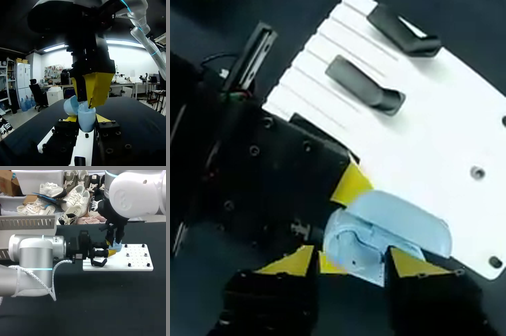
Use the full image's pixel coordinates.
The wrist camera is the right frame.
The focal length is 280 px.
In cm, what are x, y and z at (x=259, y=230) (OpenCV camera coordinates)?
(-3.8, 3.1, 13.1)

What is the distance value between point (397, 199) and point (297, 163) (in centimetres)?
4.6

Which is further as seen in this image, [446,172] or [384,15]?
[446,172]

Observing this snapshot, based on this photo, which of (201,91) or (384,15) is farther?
(384,15)

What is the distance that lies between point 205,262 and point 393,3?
34.4cm

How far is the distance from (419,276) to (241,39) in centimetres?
26.9

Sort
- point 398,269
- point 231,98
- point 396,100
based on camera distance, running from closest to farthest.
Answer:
1. point 398,269
2. point 231,98
3. point 396,100

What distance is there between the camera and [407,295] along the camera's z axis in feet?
0.272

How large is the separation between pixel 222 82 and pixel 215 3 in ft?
0.700

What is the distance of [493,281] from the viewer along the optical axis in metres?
0.261

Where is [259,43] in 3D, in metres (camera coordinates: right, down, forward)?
(-0.036, -0.056, 0.116)

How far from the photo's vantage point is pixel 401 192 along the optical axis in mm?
252

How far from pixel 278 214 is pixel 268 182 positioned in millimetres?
16

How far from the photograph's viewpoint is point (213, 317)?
0.964 ft

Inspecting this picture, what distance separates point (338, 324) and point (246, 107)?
0.864ft

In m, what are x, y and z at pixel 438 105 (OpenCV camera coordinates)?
(0.092, -0.056, 0.240)

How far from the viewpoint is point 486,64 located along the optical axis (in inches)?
9.39

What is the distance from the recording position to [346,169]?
0.120 metres

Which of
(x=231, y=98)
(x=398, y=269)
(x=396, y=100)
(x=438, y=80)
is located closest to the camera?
(x=398, y=269)

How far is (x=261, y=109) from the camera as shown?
0.395 feet

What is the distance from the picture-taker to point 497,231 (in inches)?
9.75

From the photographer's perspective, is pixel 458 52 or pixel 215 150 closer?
pixel 215 150

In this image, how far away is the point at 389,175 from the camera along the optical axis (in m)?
0.251
